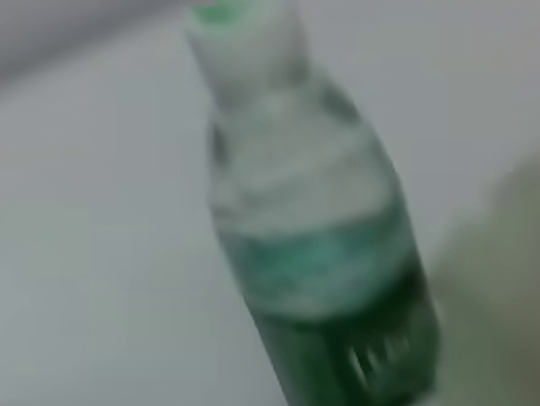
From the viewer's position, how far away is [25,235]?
633 mm

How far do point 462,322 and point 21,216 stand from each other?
31.0 centimetres

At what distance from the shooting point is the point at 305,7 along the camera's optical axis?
746 millimetres

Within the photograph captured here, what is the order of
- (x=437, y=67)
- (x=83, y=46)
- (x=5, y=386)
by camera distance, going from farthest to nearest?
1. (x=83, y=46)
2. (x=437, y=67)
3. (x=5, y=386)

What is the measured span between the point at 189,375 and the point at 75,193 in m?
0.178

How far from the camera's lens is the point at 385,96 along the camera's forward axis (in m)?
0.637

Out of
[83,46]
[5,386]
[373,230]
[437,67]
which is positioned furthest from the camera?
[83,46]

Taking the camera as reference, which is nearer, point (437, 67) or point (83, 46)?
point (437, 67)

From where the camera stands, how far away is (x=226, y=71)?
1.151 feet

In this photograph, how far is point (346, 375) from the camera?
39.5 cm

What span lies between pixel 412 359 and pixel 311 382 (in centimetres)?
3.4

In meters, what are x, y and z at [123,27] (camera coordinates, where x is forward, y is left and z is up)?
(0.815, 0.094, 0.111)

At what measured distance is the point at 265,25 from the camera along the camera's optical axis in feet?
1.125

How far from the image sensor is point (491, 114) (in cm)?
59.4

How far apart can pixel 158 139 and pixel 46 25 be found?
0.173m

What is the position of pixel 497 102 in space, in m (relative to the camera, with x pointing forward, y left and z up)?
(0.601, -0.108, 0.047)

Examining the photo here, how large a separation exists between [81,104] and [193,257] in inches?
7.64

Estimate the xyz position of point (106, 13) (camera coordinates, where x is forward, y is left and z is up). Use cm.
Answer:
(81.3, 10.4, 12.0)

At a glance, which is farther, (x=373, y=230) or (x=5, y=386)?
(x=5, y=386)

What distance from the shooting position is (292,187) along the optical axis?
0.365m

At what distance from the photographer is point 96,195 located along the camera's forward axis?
643 mm

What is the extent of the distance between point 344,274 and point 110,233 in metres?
0.256
